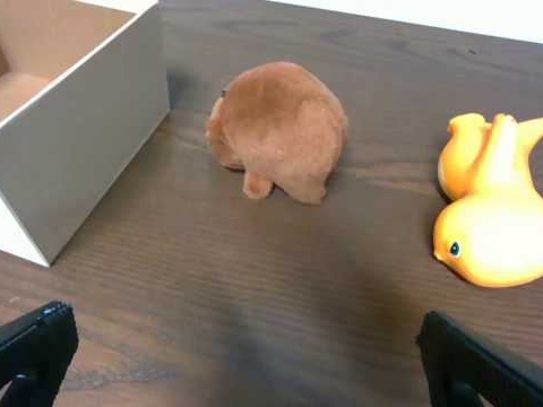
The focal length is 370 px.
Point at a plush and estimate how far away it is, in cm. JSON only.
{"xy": [278, 120], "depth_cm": 24.4}
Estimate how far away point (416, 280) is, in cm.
25.1
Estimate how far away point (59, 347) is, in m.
0.090
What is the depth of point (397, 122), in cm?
36.8
